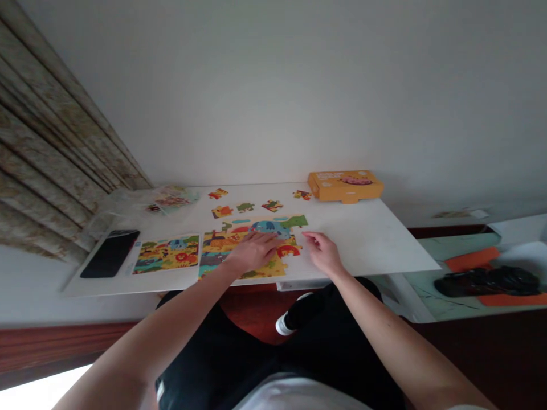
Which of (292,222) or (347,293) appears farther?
(292,222)

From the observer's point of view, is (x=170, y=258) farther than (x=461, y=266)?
No

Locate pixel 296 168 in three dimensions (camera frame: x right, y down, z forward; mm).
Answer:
(88, -184, 687)

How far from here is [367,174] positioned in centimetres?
66.9

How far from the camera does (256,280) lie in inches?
16.51

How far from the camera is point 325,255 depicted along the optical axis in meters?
0.42

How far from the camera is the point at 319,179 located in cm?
64.1

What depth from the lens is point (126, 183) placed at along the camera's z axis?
59.0cm

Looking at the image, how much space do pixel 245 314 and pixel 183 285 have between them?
0.78 m

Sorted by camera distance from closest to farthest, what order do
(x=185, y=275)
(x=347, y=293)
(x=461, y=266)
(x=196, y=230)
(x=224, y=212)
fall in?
1. (x=347, y=293)
2. (x=185, y=275)
3. (x=196, y=230)
4. (x=224, y=212)
5. (x=461, y=266)

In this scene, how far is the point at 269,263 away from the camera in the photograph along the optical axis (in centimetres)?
44.5

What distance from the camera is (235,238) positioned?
0.50 meters

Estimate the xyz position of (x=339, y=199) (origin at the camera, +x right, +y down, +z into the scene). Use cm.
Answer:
(22.6, -2.7, 62.4)

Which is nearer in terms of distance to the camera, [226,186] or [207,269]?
[207,269]

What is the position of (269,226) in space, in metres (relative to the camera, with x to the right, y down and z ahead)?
(-0.014, 0.089, 0.541)

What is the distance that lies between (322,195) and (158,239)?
1.762 ft

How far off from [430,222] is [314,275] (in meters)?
1.15

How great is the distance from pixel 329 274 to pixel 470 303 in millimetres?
666

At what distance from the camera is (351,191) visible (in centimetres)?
62.5

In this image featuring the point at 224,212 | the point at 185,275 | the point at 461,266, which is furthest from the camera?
the point at 461,266

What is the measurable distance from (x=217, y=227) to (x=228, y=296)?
717mm

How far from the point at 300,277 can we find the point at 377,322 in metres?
0.17

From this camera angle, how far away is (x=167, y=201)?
57.4 cm
